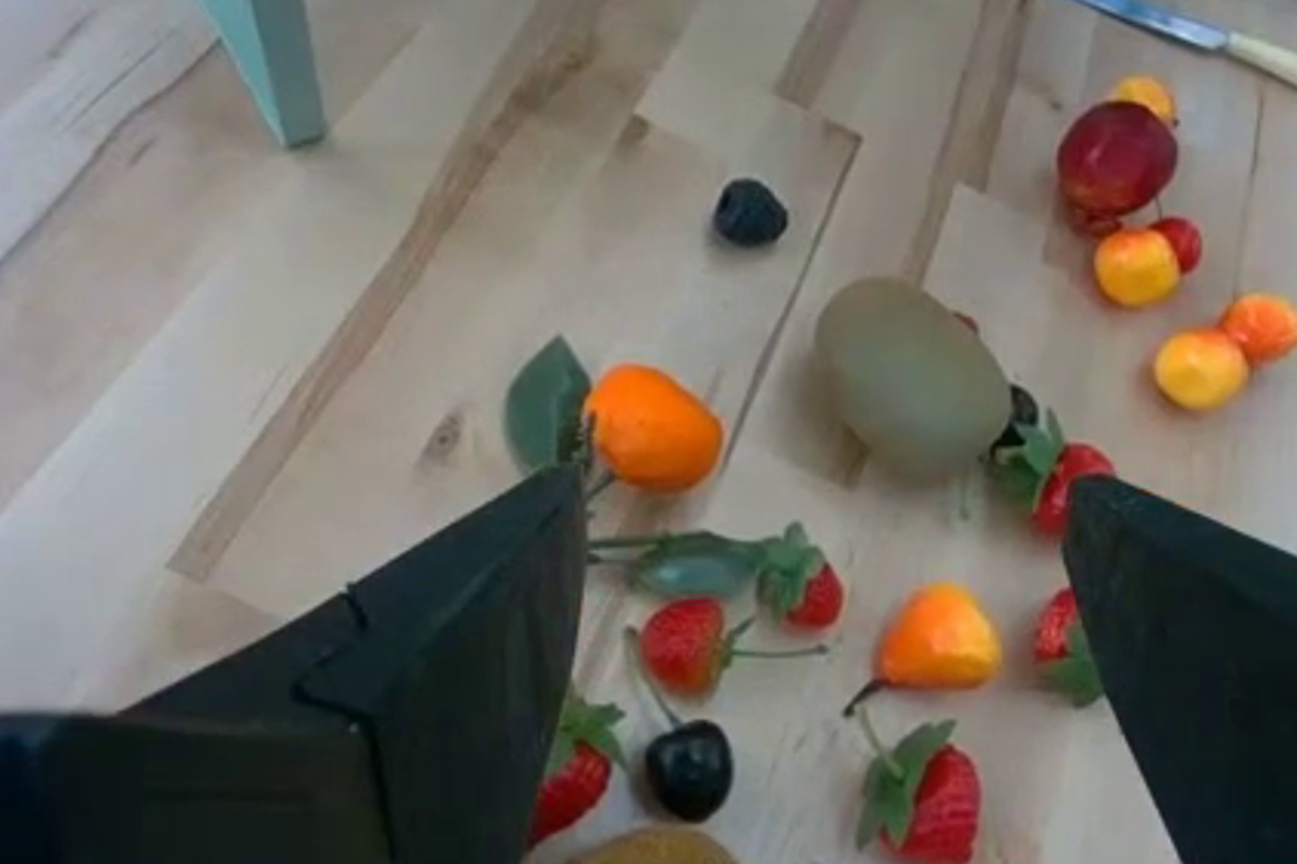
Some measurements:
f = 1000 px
The kiwi near (914, 376) measures 7.2cm across.
The camera's distance to the orange fruit near (646, 425) comes out to 28.6cm.
The vector from the kiwi near (914, 376) to the orange fruit near (646, 425) has a length of 8.9cm.
